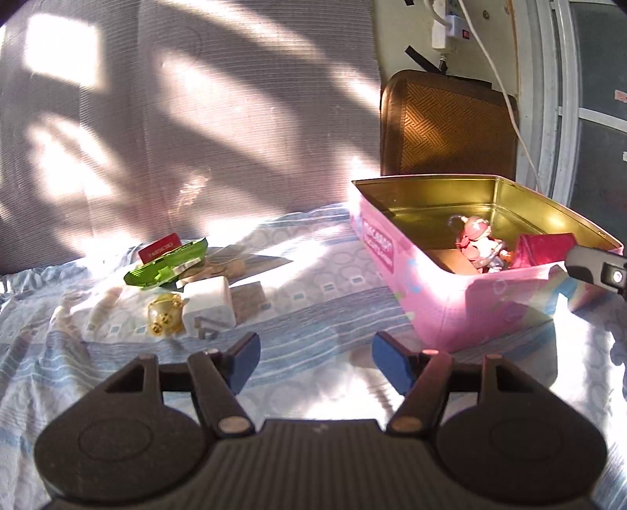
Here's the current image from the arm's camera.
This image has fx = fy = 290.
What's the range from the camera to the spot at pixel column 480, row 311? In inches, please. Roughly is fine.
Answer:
~8 in.
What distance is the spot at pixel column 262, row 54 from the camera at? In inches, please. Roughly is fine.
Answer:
~13 in.
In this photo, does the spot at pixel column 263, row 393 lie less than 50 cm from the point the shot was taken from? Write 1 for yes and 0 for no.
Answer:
1
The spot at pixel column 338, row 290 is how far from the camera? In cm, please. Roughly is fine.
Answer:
~30 cm.
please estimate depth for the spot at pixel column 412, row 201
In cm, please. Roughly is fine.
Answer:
~48 cm.
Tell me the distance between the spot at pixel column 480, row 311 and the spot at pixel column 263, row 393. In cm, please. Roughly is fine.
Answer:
~17 cm.
